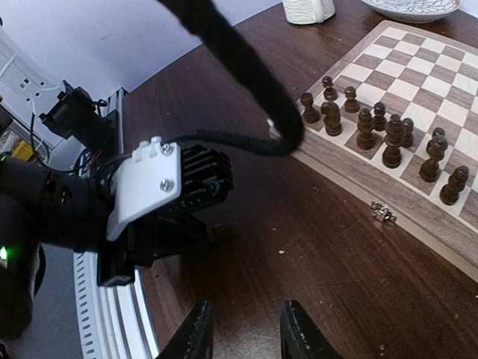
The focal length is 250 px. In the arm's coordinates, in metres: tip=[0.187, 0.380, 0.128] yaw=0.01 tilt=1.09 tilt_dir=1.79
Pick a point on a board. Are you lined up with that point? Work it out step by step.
Board: pixel (411, 69)
Where the gripper would land, going straight down: (300, 324)
Offset right in the picture ≈ 0.183 m
Offset up in the picture ≈ 0.233 m
Picture right, in the arm's axes = (cos(yaw), sin(yaw)) = (cos(0.01), sin(0.01)) = (1.000, 0.010)
Picture up, in the arm's axes = (-sin(yaw), cos(yaw)) = (-0.010, 1.000)
Move = offset right × picture right + offset up × picture up = 0.183 × (1.000, 0.010) + 0.233 × (-0.010, 1.000) = (0.181, 0.235) m
New position = tip + move = (0.187, 0.380) + (0.181, 0.235) = (0.368, 0.615) m
Length of the move = √(0.181² + 0.235²) = 0.297 m
Lined up (within 0.02 m)? 0.297 ≥ 0.02, so no
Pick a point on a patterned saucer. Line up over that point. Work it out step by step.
Patterned saucer: pixel (415, 14)
Where the gripper would land, going straight down: (300, 324)
Offset right in the picture ≈ 0.267 m
Offset up in the picture ≈ 0.356 m
Picture right, in the arm's axes = (cos(yaw), sin(yaw)) = (cos(0.01), sin(0.01)) = (1.000, 0.010)
Picture up, in the arm's axes = (-sin(yaw), cos(yaw)) = (-0.010, 1.000)
Move = offset right × picture right + offset up × picture up = 0.267 × (1.000, 0.010) + 0.356 × (-0.010, 1.000) = (0.263, 0.359) m
New position = tip + move = (0.187, 0.380) + (0.263, 0.359) = (0.450, 0.739) m
Length of the move = √(0.263² + 0.359²) = 0.445 m
Lined up to begin with (within 0.02 m)? 0.445 ≥ 0.02, so no
